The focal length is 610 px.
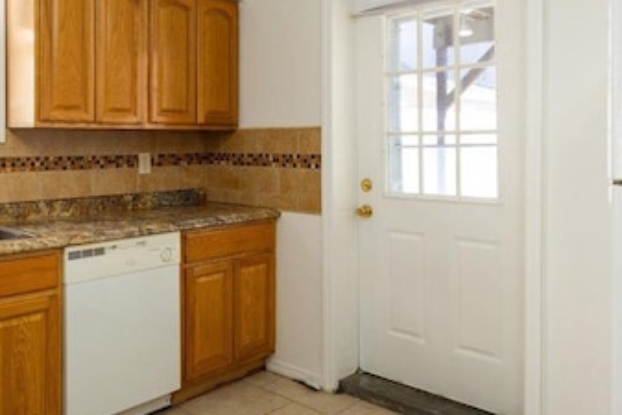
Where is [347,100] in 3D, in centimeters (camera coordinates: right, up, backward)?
(18, 57, -328)

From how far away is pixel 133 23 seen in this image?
9.67 feet

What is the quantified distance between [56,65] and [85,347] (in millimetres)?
1266

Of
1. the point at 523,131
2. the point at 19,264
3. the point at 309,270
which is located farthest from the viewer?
the point at 309,270

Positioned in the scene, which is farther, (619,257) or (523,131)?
(523,131)

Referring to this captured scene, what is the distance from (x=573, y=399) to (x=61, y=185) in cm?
244

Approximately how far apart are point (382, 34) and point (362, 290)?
1364 mm

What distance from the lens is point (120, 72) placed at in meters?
2.91

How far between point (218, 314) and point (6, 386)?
1141mm

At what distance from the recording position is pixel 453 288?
3.10 m

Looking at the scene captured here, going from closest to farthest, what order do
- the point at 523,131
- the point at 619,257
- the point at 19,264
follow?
the point at 619,257 → the point at 19,264 → the point at 523,131

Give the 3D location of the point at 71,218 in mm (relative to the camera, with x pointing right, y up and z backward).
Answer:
(-1226, -60, -2982)

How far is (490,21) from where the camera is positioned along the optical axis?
2880 mm

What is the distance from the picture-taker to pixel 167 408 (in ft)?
9.71

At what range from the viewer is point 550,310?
8.56 feet

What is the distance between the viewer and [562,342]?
2601 mm

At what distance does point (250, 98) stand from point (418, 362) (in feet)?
5.51

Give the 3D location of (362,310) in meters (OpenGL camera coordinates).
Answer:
(0.26, -0.55, -3.43)

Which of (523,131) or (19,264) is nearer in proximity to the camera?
(19,264)

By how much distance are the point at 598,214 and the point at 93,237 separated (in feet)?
6.41

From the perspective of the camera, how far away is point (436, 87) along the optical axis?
10.1ft

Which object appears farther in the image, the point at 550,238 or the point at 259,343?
the point at 259,343

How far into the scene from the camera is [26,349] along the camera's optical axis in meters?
2.28
